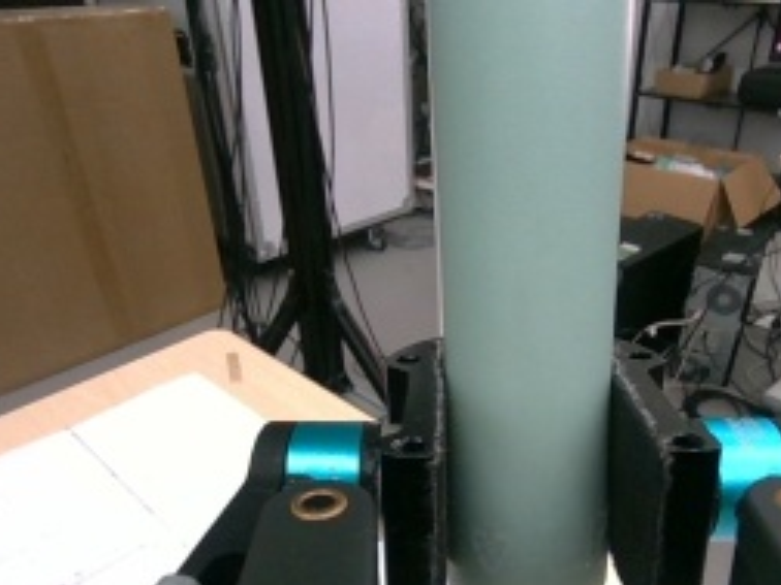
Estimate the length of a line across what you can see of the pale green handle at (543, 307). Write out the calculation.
True span ≈ 2.4 cm
Edge pixels: (441, 307), (615, 307)
Apparent span = 615 − 441 = 174 px
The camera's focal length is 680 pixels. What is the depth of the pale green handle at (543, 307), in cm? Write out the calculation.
Depth = focal length × true span ÷ apparent span = 680 × 2.4 ÷ 174 = 9.4 cm
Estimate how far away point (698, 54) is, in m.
3.102
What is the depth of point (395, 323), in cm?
224.1
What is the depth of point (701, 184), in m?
2.483
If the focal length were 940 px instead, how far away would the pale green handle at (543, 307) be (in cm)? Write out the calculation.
Depth = focal length × true span ÷ apparent span = 940 × 2.4 ÷ 174 = 13.0 cm
